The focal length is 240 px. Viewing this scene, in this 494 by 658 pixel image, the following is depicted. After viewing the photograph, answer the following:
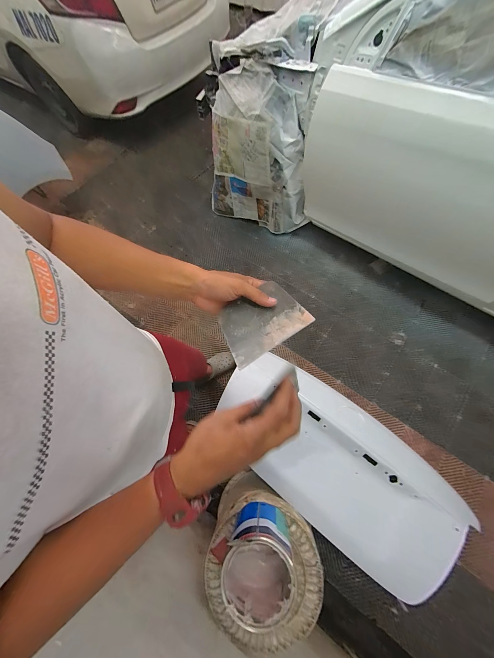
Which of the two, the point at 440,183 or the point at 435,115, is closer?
the point at 435,115

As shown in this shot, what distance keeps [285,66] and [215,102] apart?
0.442m

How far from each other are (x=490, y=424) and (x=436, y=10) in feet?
5.546

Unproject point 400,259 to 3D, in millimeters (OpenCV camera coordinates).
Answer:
(830, -377, 1306)

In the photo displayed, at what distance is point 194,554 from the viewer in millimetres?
851

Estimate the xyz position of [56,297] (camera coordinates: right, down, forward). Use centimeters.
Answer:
(-18.2, -3.0, 23.1)

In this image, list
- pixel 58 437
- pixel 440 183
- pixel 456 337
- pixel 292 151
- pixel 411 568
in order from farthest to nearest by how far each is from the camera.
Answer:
pixel 456 337 → pixel 292 151 → pixel 440 183 → pixel 411 568 → pixel 58 437

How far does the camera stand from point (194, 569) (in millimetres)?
786

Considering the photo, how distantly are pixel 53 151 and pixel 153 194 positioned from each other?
66.0 cm

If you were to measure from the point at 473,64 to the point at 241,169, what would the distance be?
1065 mm

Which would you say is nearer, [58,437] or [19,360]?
[19,360]

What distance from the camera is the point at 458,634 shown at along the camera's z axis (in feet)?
3.136

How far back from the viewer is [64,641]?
0.408 meters

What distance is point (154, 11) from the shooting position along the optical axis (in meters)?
1.576

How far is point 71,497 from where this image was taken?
0.895 feet

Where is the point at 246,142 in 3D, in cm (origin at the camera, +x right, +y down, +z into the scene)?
(-0.3, -103.0, 133.7)

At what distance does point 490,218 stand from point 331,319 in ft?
2.676

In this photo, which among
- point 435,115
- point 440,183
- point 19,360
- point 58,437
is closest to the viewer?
point 19,360

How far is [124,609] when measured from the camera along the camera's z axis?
0.533 m

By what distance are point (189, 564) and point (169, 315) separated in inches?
47.99

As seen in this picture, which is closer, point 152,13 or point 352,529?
point 352,529

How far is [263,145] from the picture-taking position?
4.231 ft

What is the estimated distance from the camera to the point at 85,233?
36.5 cm
